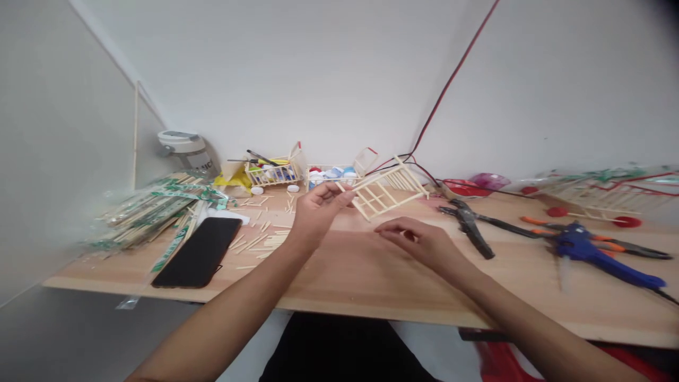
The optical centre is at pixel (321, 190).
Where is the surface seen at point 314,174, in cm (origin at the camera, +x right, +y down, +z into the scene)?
(-1.8, -5.3, 40.8)

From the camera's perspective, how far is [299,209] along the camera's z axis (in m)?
0.236

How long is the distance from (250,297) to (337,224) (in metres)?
0.214

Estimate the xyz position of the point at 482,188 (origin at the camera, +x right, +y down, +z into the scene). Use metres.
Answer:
(0.427, -0.007, 0.448)

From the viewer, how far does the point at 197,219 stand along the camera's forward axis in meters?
0.359

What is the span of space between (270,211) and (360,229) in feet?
0.702

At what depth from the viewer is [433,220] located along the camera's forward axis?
1.291ft

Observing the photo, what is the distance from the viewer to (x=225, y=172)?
41.6 cm

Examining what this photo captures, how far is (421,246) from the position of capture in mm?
236

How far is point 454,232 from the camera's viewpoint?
0.360m

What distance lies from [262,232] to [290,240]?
15.6cm

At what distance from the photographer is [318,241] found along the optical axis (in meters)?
0.220

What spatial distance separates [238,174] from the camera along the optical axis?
46.3cm

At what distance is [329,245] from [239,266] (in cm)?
16.2

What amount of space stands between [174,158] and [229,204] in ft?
0.742

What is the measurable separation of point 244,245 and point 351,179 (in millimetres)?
285

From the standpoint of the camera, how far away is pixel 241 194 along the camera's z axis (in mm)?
435

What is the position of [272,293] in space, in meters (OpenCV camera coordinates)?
(-0.061, 0.166, 0.205)
